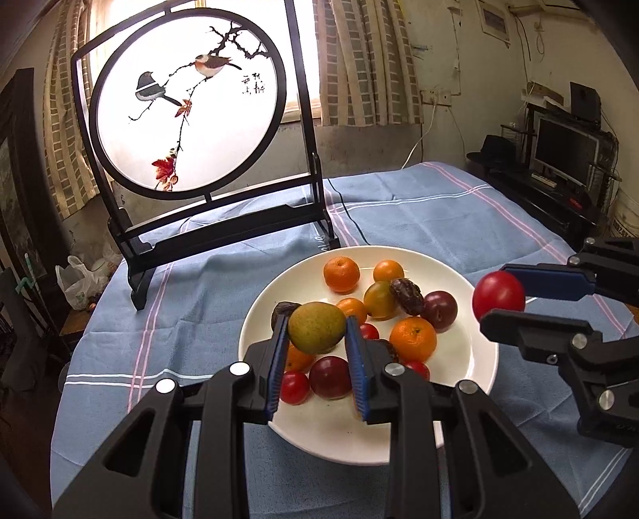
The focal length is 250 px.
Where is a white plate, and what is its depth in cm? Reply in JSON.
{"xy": [475, 371], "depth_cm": 17.4}
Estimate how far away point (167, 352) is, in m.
0.244
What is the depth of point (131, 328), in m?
0.284
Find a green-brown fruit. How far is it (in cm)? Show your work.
Position in the image: (318, 327)
Edges: (287, 325), (345, 331)
Span in pixels = √((345 − 287)² + (331 − 325)²) = 58 px
True span ≈ 2.7 cm
Depth = focal length × true span ÷ span in pixels = 250 × 2.7 ÷ 58 = 11.6 cm
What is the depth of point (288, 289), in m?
0.287
